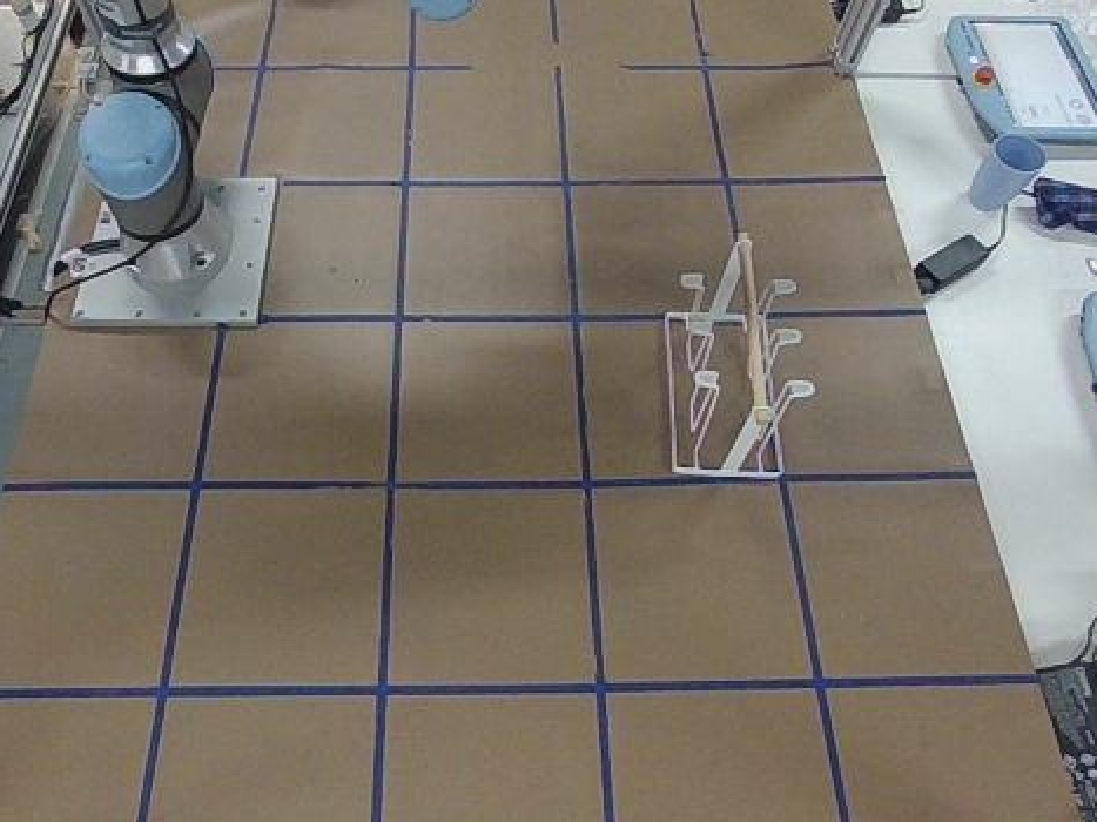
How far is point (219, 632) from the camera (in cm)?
97.6
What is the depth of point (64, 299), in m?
1.19
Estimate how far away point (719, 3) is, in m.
1.50
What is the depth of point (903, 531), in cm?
102.6
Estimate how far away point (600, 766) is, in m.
0.91
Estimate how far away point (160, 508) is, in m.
1.05
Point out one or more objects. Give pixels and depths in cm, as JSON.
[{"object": "white dish rack", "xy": [731, 405], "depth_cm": 110.7}, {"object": "blue cup on desk", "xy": [1011, 163], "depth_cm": 130.4}]
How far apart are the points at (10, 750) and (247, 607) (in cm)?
27.5
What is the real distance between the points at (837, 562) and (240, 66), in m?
1.16
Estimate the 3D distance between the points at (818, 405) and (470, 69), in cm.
76.2
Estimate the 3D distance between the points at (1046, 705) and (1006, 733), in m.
0.06
